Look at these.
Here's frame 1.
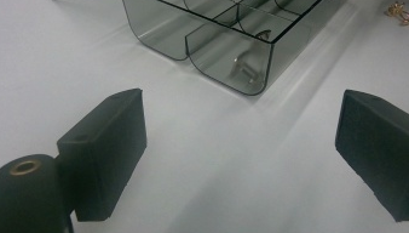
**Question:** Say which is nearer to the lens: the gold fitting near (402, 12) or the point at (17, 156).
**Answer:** point at (17, 156)

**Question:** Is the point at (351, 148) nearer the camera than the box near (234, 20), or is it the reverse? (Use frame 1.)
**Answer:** point at (351, 148)

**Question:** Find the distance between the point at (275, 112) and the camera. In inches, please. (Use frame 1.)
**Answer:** 6.2

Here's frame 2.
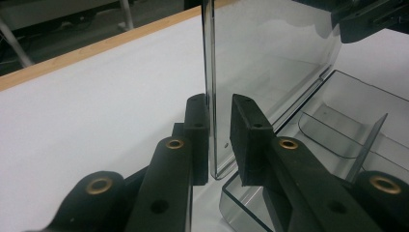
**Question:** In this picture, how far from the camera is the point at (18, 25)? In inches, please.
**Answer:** 49.4

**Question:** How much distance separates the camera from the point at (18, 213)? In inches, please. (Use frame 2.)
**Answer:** 6.0

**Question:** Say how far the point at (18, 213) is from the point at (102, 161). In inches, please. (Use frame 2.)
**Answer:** 2.5

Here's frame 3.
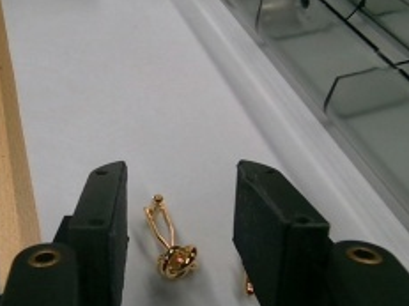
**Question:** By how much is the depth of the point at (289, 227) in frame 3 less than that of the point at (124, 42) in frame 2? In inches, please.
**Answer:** 11.0

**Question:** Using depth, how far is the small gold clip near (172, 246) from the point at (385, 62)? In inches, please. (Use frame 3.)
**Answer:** 3.4

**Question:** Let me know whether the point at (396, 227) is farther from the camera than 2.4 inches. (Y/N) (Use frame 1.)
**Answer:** Y.

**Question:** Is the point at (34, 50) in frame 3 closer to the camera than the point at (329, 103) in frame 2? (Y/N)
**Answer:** Y.

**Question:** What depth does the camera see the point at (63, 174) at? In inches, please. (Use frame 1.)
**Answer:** 2.7

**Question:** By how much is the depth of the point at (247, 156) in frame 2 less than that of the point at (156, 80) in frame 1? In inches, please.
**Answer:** 4.1

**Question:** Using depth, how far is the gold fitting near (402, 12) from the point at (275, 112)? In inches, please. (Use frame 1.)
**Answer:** 7.2

